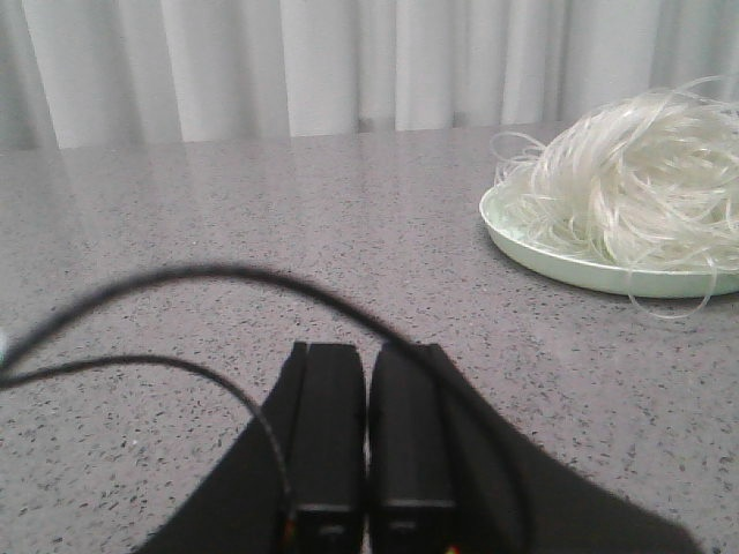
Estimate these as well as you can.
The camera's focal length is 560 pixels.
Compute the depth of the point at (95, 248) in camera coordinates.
40.3 cm.

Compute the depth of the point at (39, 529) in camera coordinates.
18.5 cm.

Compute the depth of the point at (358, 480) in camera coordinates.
7.7 cm.

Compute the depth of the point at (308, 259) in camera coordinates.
36.6 cm.

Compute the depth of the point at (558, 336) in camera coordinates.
27.0 cm.

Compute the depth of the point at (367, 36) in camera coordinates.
67.7 cm.

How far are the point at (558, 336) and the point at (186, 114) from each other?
55.4 cm.

